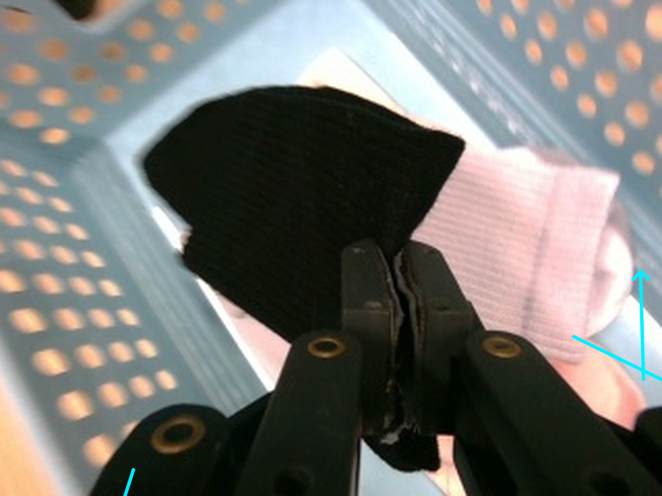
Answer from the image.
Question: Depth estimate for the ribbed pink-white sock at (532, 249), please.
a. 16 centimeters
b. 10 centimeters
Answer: a.

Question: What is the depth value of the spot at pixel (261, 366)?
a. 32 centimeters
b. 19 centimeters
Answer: b.

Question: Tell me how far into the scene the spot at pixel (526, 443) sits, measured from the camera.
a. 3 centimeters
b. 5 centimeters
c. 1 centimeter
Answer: b.

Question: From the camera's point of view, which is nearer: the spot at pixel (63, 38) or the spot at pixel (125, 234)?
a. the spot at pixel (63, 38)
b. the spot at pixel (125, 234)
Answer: a.

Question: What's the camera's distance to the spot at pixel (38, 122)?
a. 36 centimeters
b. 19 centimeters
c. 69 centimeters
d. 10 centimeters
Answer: b.

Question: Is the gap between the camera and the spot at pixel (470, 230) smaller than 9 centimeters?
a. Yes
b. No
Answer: b.

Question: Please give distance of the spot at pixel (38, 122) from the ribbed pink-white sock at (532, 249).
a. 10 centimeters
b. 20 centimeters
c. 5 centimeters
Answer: b.

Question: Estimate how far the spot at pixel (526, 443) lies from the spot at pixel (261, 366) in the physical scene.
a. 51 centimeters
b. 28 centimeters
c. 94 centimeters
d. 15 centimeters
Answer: d.

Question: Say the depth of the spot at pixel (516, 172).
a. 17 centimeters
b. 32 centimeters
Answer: a.

